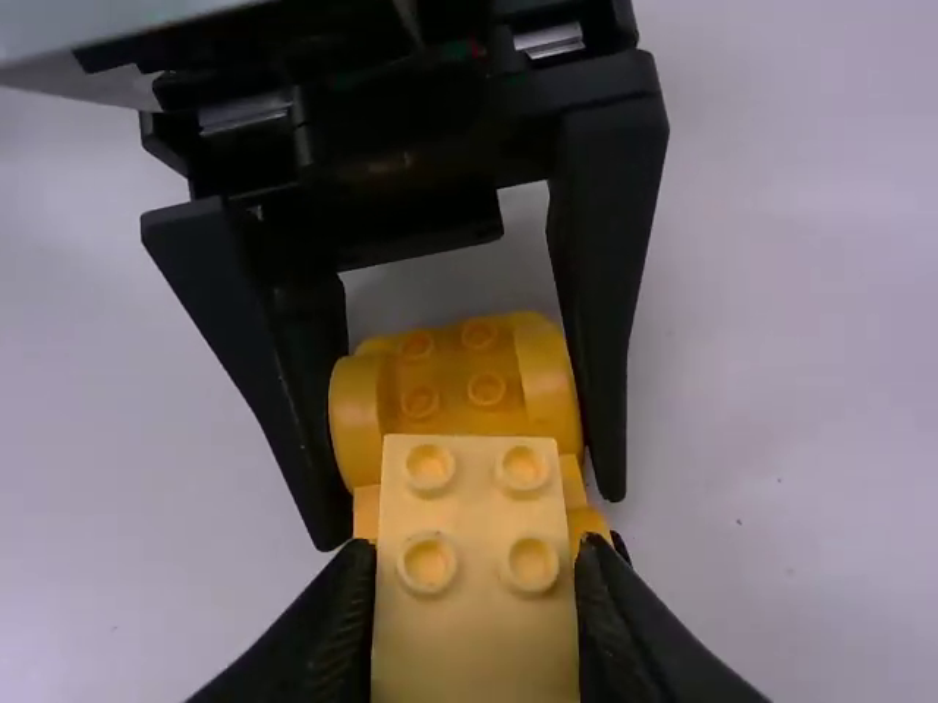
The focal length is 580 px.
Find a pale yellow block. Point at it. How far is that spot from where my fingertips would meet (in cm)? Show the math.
Where the fingertips would meet: at (474, 568), depth ~ 9.5 cm
Pale yellow block: at (474, 599), depth ~ 8.7 cm
Forward = object depth - fingertip depth = 8.7 - 9.5 = -0.8 cm
Right of the fingertips ~ 0.0 cm
Down from the fingertips ~ 0.2 cm
Straight-line distance = sqrt(forward**2 + right**2 + down**2) = sqrt((-0.8)**2 + 0.0**2 + 0.2**2) = 0.8 cm
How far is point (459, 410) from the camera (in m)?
0.12
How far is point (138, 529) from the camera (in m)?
0.15
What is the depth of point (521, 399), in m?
0.12
